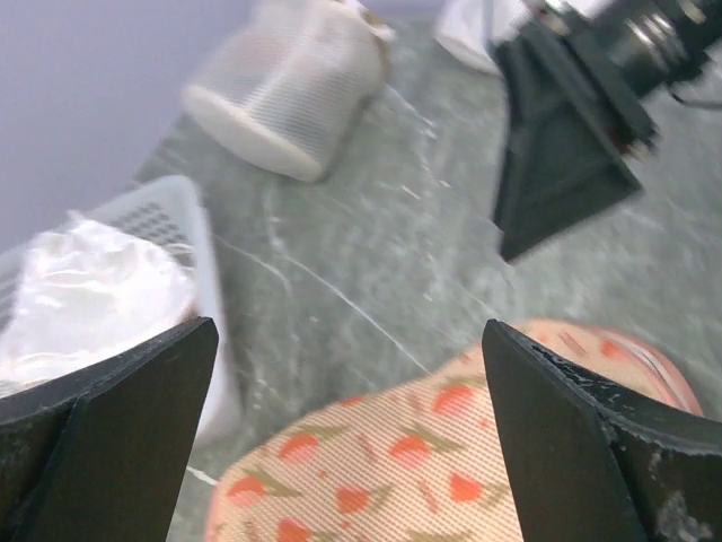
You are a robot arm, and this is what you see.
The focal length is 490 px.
The spot at (346, 422) sits 35.8 centimetres from the camera.
The estimated depth of the spot at (273, 136) from the camera is 44.6 centimetres.
In camera coordinates, the spot at (578, 302) has a depth of 39.1 centimetres.
The spot at (19, 295) and the spot at (502, 352) differ in depth, and the closer of them is the spot at (502, 352).
Seen from the camera, the spot at (304, 419) lies at a depth of 37.3 centimetres.
